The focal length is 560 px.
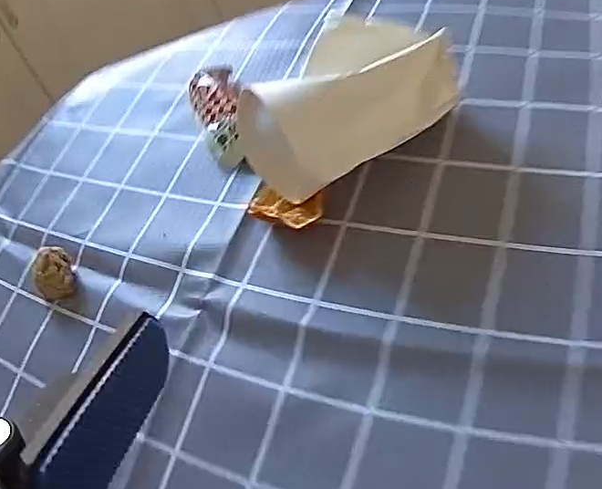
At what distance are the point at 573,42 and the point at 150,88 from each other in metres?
0.258

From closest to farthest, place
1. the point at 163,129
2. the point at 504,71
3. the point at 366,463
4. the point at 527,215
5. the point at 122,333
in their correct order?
the point at 122,333, the point at 366,463, the point at 527,215, the point at 504,71, the point at 163,129

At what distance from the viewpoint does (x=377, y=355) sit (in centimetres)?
20.4

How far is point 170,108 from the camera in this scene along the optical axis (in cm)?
32.6

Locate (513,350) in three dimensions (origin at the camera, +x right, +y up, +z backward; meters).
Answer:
(0.073, -0.039, -0.186)

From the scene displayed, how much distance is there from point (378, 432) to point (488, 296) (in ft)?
0.212

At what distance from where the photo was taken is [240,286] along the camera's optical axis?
0.240 meters

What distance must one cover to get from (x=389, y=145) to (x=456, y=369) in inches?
3.86

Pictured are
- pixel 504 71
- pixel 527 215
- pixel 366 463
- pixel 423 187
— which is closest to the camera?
pixel 366 463

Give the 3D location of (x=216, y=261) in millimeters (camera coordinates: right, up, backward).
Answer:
(-38, -8, -251)

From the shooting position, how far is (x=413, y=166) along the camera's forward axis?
9.67 inches

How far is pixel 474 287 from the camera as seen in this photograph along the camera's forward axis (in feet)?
0.672

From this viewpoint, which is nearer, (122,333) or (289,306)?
(122,333)

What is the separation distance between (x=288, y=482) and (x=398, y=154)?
0.492 ft

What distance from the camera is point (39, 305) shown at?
0.272m

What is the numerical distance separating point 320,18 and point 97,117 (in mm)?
159

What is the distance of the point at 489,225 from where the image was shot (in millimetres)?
217

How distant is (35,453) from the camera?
7.5cm

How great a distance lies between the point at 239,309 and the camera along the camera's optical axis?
0.233 m

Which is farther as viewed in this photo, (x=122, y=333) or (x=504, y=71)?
(x=504, y=71)

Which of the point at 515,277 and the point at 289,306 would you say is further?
the point at 289,306

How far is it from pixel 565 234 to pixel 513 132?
0.195ft

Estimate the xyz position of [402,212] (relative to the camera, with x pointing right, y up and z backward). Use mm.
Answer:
(43, 14, -234)
